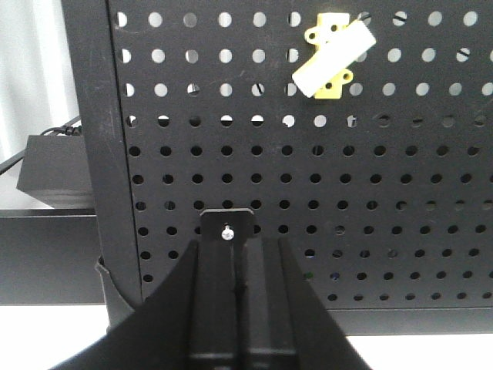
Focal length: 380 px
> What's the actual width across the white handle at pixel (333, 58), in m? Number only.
0.014
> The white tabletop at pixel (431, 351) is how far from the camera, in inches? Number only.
9.3
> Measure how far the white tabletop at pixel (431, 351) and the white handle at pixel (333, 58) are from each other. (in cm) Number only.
19.2
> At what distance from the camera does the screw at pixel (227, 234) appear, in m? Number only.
0.210
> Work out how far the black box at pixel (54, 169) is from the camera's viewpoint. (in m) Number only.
0.253
